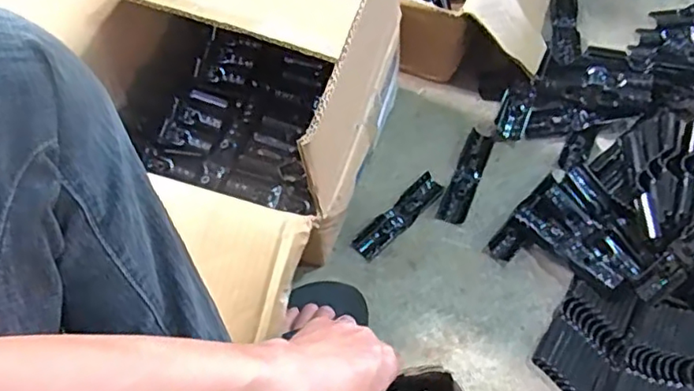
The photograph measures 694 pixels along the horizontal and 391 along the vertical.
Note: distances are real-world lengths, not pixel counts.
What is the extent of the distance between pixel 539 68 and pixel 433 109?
0.14 metres

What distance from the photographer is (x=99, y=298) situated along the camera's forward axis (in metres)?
0.40

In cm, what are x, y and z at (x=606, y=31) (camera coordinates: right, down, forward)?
(35.5, -22.5, 83.3)

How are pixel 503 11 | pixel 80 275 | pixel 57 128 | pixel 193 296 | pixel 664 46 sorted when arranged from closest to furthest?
1. pixel 57 128
2. pixel 80 275
3. pixel 193 296
4. pixel 503 11
5. pixel 664 46

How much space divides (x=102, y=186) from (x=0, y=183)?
0.191 ft

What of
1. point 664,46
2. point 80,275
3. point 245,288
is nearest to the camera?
point 80,275

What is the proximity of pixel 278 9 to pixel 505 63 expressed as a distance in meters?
0.29

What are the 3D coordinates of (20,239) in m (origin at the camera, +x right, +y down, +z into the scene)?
(-0.185, 0.025, 0.346)

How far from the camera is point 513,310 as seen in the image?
673 millimetres

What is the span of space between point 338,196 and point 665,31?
0.54 metres

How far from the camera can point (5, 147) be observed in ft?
1.09

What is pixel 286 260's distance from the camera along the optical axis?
57.4 cm

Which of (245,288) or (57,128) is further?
(245,288)

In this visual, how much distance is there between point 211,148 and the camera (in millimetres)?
735

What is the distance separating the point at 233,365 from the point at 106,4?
1.593ft

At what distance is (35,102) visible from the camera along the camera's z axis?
341mm

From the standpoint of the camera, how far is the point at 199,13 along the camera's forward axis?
61.9cm

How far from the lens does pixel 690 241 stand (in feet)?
2.08

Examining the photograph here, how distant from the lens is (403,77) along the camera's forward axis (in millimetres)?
804

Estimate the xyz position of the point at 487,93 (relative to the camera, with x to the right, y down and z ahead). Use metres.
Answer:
(0.184, -0.134, 0.799)

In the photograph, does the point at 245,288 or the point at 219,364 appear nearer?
the point at 219,364

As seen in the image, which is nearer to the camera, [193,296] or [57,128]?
[57,128]

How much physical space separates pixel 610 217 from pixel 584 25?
30.4 cm
